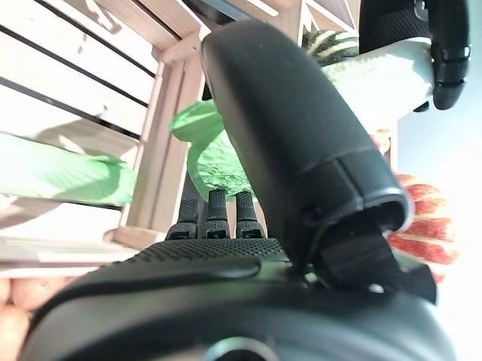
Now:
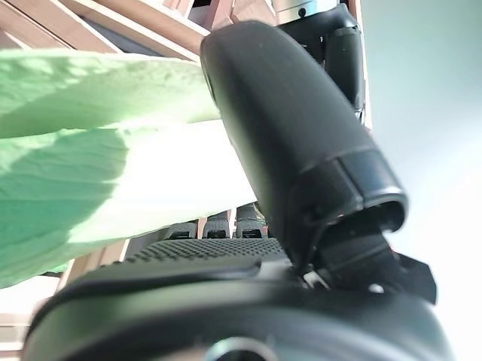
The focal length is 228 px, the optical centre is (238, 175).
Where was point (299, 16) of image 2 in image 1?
out of view
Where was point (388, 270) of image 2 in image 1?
on the gripper
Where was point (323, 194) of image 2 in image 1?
on the gripper
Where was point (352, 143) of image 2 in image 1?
on the gripper
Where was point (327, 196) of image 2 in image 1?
on the gripper
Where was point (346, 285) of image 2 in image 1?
on the gripper
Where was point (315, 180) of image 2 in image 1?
on the gripper
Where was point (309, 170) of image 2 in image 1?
on the gripper
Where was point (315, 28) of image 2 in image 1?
out of view
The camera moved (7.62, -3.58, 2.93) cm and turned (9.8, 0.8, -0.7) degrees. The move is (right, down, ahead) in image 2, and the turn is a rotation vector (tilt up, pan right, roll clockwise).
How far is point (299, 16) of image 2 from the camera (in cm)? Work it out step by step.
Match in image 1: out of view, so can't triangulate
Depth ≈ 18.1 cm
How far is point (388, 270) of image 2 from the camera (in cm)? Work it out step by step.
Match in image 1: it moves with the camera, so can't triangulate
Depth ≈ 5.3 cm
